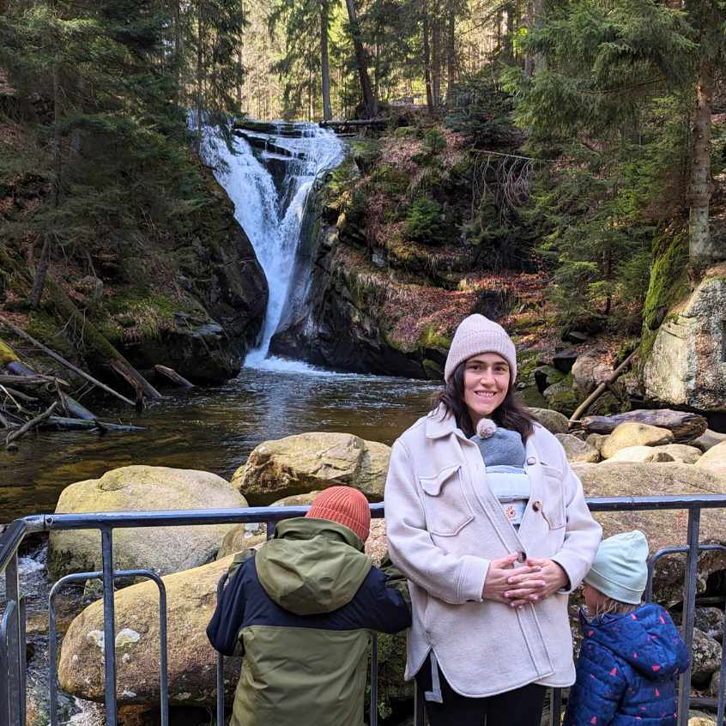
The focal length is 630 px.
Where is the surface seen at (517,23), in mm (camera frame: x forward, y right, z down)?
(26781, 6600, -14462)

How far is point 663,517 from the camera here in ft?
15.4

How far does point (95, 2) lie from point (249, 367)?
11.8 m

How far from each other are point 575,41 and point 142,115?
11.6 meters

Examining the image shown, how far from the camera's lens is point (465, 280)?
21.9 metres

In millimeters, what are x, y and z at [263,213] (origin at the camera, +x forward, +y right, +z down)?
(26344, -4154, -6277)

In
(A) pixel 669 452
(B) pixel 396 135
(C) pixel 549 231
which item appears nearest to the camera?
(A) pixel 669 452

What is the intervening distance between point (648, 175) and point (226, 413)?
416 inches

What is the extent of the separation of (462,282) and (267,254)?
28.1 ft

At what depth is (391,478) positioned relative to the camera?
7.38ft

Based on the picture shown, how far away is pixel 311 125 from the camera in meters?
31.3

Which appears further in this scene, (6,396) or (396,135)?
(396,135)

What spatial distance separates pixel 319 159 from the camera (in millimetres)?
27641

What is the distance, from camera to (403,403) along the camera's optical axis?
52.0 ft

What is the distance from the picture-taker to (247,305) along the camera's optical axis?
923 inches

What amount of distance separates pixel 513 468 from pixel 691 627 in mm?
1325

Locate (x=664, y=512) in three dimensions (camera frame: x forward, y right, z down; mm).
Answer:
(4762, 2285, 1135)

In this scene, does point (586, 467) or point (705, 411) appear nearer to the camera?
point (586, 467)

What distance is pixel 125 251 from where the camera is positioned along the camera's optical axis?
17781mm

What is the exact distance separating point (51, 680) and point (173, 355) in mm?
15804

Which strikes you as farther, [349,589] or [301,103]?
[301,103]

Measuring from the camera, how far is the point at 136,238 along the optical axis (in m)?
17.3

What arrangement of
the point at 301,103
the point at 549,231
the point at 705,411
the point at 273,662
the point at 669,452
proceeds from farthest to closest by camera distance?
the point at 301,103 > the point at 549,231 > the point at 705,411 > the point at 669,452 > the point at 273,662
